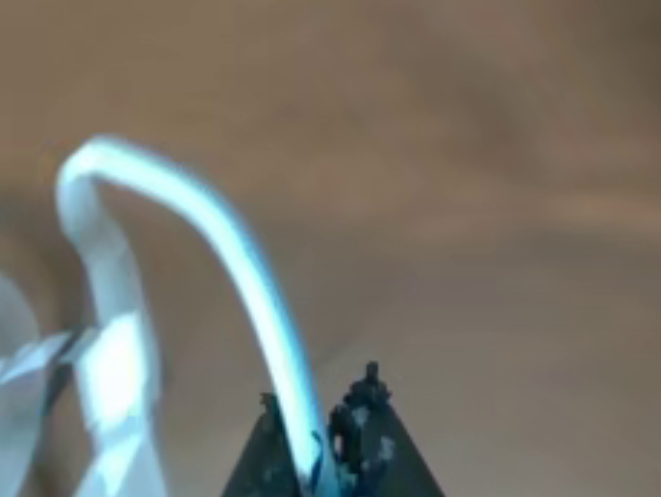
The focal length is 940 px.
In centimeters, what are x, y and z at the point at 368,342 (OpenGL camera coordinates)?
(1.5, -3.6, -37.8)

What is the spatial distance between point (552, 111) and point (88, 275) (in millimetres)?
210

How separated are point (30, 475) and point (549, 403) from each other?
0.21 m

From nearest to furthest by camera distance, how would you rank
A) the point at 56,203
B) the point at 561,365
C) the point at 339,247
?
the point at 561,365, the point at 339,247, the point at 56,203

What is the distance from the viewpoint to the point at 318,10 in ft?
1.36

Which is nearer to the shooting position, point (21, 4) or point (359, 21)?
point (359, 21)

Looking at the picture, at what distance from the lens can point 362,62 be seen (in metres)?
0.41

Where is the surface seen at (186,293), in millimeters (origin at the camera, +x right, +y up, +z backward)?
(-61, -18, -398)

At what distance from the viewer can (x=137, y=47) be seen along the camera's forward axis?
0.43 meters

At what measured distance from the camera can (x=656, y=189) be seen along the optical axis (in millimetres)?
368

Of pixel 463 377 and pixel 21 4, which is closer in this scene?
pixel 463 377

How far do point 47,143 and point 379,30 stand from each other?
0.16 m

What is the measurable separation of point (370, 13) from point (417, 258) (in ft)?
0.37

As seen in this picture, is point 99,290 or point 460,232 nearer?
point 460,232

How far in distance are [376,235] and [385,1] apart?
10.6 cm

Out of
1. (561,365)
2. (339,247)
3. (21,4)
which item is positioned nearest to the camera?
(561,365)

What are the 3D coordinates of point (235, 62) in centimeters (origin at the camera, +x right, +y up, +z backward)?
(-4.3, 8.5, -41.7)

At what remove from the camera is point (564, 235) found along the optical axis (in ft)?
1.22

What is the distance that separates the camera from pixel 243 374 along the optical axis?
1.261 ft

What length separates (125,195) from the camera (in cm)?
41.4

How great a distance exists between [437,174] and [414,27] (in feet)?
0.23

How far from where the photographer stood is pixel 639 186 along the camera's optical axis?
0.37 meters

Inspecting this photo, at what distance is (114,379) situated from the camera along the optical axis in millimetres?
396
